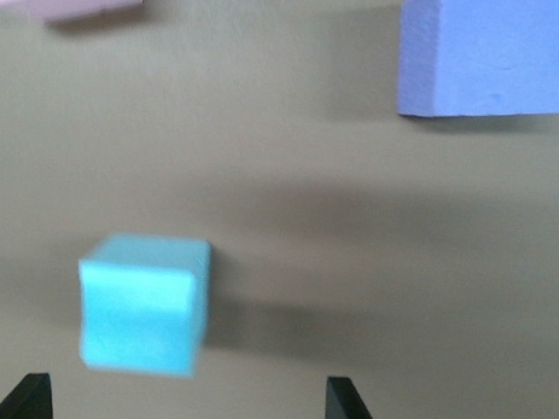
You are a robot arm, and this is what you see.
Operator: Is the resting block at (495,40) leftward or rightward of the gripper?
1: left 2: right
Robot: 2
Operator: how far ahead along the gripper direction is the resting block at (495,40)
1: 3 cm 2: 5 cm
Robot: 2
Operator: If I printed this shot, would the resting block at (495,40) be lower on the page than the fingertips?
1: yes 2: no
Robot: 2
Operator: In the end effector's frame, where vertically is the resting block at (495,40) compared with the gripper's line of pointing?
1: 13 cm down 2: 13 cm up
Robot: 2
